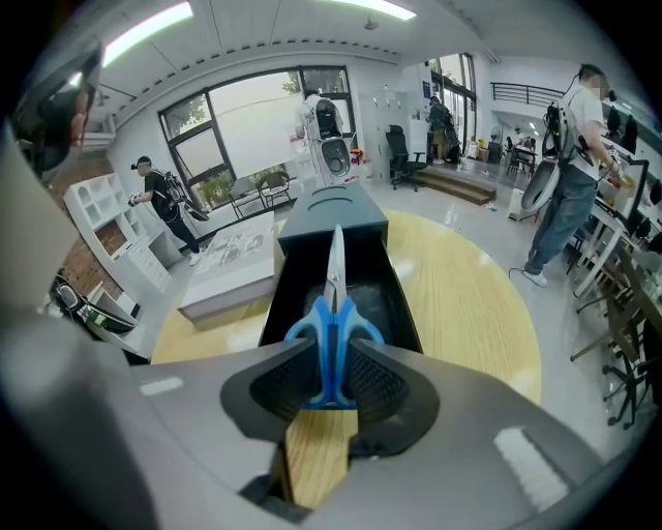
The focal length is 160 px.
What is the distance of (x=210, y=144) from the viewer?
1.887 m

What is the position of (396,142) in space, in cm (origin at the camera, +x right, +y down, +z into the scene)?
(111.2, -208.2, 220.3)

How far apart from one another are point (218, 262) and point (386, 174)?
3.258m

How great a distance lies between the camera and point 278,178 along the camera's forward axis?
2344mm

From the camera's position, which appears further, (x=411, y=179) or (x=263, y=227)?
(x=411, y=179)

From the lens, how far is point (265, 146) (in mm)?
2299

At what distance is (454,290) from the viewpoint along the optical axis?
6.83 inches

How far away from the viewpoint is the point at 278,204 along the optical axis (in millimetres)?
2671

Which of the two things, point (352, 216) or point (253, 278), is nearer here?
point (253, 278)

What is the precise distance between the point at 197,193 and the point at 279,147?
1.785m

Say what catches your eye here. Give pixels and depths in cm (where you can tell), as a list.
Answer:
- printed booklet [233,272]: 20.0 cm
- long black container [276,303]

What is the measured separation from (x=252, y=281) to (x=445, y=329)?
0.232m

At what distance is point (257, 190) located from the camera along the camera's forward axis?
242.9 centimetres

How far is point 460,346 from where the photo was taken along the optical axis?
4.87 inches

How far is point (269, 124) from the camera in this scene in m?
2.106

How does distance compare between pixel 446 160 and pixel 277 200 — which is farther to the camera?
pixel 446 160

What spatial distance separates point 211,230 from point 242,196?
0.867 meters

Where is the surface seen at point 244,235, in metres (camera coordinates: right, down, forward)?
(-0.179, -0.054, 0.289)
